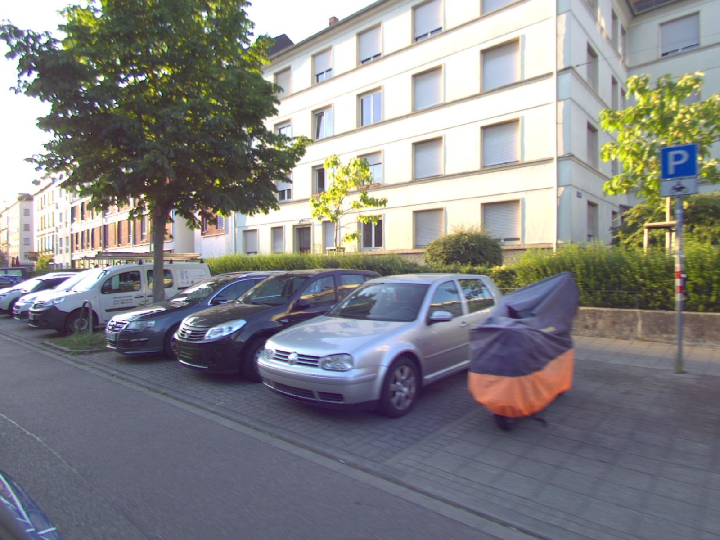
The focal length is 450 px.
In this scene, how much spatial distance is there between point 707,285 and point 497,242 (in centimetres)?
790

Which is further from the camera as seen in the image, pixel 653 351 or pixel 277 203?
pixel 277 203

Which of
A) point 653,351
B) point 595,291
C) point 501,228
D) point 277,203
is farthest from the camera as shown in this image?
point 501,228

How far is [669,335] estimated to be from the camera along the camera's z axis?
7.94m

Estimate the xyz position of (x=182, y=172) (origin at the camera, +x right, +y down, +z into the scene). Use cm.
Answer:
(-390, -208, 990)

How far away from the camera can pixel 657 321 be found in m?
8.07

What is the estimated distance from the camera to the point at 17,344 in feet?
35.4

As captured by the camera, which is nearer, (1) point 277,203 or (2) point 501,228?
(1) point 277,203

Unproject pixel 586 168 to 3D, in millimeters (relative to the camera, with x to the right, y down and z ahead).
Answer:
(8617, -3766, 16945)

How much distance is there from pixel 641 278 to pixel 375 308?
17.2 feet

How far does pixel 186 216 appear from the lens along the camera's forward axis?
10.4 m

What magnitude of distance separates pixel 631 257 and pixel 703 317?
5.02 feet

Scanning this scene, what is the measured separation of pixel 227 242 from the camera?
1201 inches

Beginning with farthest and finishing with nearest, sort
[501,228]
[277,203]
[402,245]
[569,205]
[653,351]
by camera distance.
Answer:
[402,245]
[501,228]
[569,205]
[277,203]
[653,351]

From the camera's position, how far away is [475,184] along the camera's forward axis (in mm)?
18091

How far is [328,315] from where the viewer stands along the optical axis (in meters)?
6.02

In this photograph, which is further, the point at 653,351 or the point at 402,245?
the point at 402,245

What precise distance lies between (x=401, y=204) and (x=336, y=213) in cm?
318

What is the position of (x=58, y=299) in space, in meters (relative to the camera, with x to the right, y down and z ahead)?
(-7.32, 0.71, 11.02)

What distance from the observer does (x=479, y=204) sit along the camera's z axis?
18.0 m

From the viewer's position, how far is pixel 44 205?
74.4 metres

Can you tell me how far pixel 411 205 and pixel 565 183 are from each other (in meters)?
6.64

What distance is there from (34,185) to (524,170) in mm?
90102
